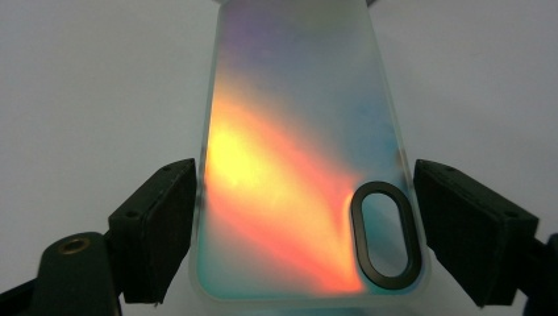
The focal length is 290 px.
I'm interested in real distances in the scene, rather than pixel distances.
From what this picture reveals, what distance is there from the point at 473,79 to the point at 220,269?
0.167m

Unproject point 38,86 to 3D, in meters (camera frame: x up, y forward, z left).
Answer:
(0.044, 0.177, 0.149)

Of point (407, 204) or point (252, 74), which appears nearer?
point (407, 204)

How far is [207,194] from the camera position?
85mm

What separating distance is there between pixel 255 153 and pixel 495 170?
4.59 inches

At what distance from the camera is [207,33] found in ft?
0.625

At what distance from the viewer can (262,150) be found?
90 millimetres

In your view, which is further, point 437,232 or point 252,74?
point 252,74

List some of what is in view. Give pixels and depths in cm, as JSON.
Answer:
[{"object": "phone case", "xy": [296, 158], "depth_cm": 8.9}]

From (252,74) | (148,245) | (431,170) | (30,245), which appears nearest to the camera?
(148,245)

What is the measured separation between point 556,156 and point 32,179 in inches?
10.13

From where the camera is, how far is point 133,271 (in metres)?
0.061

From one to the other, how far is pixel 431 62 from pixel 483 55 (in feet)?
0.104

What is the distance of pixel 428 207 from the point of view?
8.2 centimetres

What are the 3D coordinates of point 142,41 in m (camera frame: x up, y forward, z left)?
(0.078, 0.191, 0.091)

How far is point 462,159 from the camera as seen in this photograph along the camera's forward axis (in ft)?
0.446

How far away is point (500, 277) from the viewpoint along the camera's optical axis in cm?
6.2

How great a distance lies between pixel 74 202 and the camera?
13.8 cm
